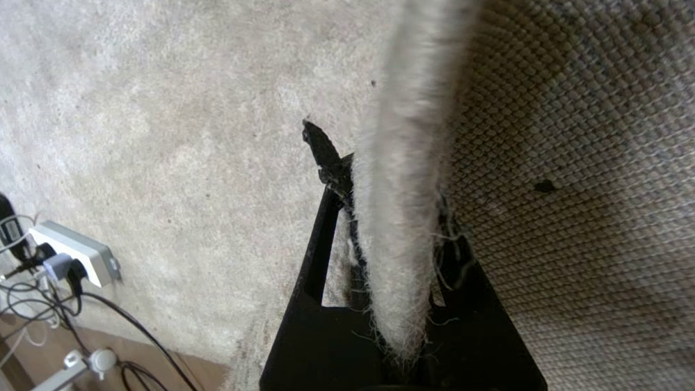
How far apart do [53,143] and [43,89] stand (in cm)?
8.2

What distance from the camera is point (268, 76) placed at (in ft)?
1.058

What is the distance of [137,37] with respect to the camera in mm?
390

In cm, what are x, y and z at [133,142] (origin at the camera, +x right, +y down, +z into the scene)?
(-22.9, -5.6, 47.5)

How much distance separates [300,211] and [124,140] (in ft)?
0.805

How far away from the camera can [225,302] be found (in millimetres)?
512

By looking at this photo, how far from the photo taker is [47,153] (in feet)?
2.057

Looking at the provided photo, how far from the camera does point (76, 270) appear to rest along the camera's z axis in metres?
0.651

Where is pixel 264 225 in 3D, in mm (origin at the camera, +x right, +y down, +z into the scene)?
(-76, 28, 406)

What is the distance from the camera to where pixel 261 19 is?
0.995 feet

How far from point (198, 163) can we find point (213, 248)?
0.101 metres

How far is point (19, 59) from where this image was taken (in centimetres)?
55.6

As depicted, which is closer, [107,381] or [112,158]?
[112,158]

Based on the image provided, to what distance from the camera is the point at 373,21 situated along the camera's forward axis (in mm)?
257

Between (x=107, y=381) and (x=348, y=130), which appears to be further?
(x=107, y=381)

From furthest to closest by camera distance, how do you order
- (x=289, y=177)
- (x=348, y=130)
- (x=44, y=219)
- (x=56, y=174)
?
(x=44, y=219)
(x=56, y=174)
(x=289, y=177)
(x=348, y=130)

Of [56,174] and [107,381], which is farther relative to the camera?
[107,381]

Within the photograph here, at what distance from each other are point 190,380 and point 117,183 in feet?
1.113

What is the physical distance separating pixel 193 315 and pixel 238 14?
40.6 cm

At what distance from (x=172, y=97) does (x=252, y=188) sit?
11.0 cm

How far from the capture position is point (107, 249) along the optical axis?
647 millimetres

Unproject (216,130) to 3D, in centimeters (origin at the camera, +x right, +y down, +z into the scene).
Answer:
(-11.3, -5.5, 38.4)

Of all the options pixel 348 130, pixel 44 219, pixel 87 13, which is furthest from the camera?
pixel 44 219
